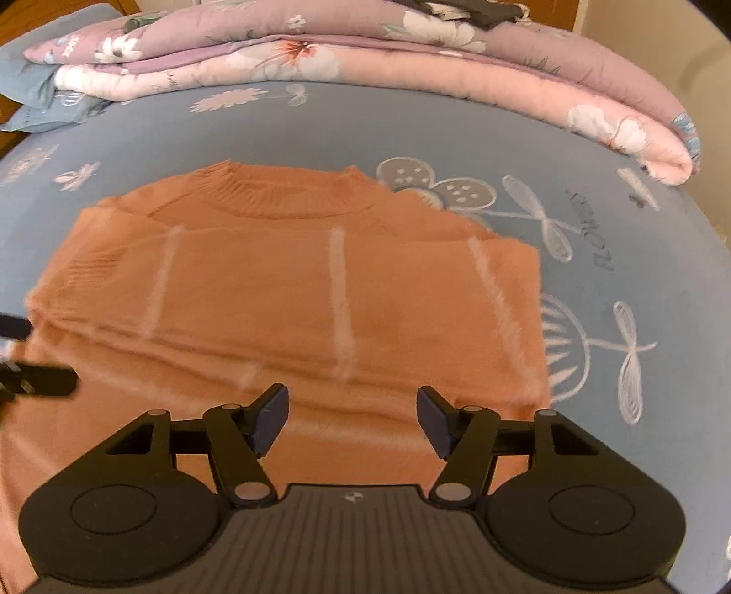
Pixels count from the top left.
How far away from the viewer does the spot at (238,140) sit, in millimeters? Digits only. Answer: 405
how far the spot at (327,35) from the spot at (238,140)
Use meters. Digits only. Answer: 0.32
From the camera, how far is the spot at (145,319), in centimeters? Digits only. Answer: 21
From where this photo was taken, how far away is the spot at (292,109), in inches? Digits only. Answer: 18
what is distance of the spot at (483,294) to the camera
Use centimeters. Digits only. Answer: 23
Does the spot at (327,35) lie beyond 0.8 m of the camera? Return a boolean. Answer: False
